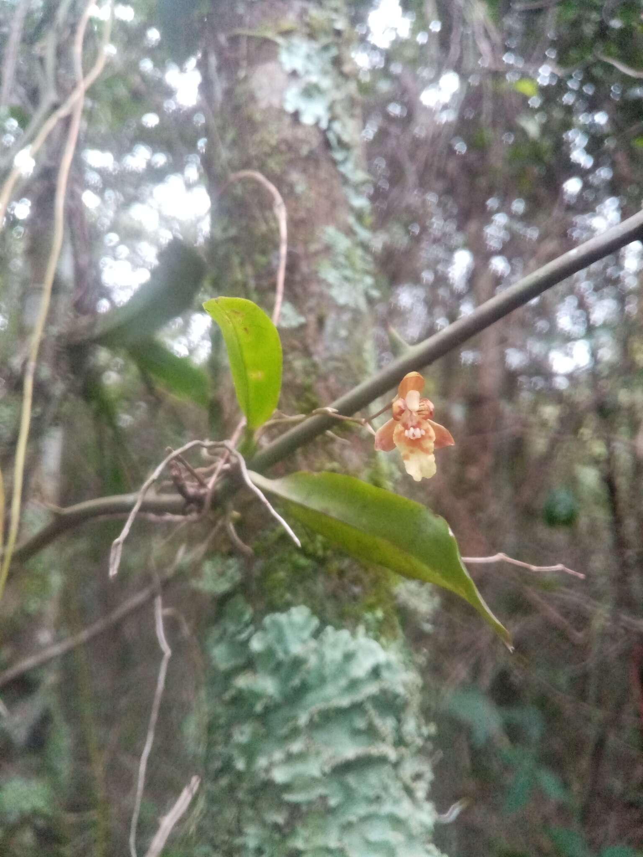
Is the separation between the surface at 420,439 and the camera under 25 centimetres? (yes/no) yes
ok so the surface at 261,581 and the green leaf @ 381,531, which one is further away from the camera in this shot
Reply in plain English. Of the surface at 261,581 and the green leaf @ 381,531, the one farther from the camera is the surface at 261,581.
the depth at the orchid flower @ 413,429, in centimetres? Reply in plain English. The orchid flower @ 413,429 appears at a camera distance of 17.3 centimetres.
